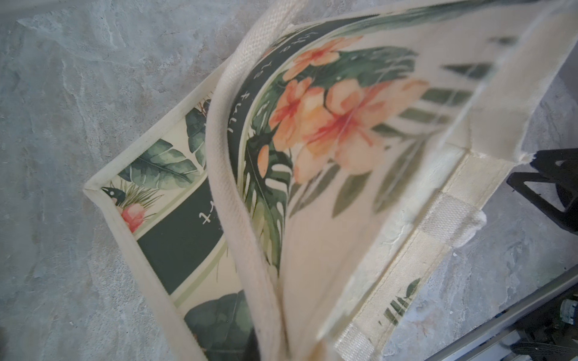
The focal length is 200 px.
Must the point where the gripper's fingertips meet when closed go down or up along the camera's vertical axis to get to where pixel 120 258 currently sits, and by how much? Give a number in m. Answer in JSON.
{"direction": "down", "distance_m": 0.040}

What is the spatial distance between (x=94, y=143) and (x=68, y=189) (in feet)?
0.227

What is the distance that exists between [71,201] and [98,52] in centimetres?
22.3

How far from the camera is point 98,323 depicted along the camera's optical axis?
10.25 inches

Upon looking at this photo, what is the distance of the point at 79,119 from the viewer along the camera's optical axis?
11.83 inches

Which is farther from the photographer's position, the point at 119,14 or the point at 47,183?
the point at 119,14

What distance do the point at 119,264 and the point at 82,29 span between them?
35.3 centimetres

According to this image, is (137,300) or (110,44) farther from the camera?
(110,44)

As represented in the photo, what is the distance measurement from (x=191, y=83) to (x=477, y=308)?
0.563 meters

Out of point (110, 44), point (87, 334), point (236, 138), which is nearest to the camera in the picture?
point (236, 138)

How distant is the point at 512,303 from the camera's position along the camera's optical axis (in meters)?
0.323

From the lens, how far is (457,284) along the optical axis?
31.9 cm

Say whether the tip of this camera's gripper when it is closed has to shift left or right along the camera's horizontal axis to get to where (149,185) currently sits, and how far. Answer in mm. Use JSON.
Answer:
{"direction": "left", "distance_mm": 185}

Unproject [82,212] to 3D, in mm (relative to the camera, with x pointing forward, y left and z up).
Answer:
(280, 277, -33)

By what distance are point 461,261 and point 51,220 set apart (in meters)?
0.611

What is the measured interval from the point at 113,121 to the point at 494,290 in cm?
64.5

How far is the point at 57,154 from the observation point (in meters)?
0.290

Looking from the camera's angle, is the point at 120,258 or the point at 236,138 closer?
the point at 236,138

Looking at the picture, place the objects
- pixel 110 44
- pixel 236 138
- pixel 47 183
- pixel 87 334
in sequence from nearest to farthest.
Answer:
pixel 236 138 < pixel 87 334 < pixel 47 183 < pixel 110 44

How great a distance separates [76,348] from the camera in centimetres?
25.3

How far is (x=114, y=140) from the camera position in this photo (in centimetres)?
30.0

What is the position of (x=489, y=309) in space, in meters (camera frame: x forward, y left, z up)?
(0.317, -0.327, -0.179)

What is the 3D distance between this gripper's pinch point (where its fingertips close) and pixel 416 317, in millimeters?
319

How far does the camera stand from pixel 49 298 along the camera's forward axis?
0.260 m

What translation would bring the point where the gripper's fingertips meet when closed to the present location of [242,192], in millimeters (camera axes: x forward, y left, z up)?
(51, 29, 47)

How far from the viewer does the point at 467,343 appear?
304 millimetres

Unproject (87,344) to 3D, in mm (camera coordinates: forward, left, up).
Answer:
(255, 247, -187)
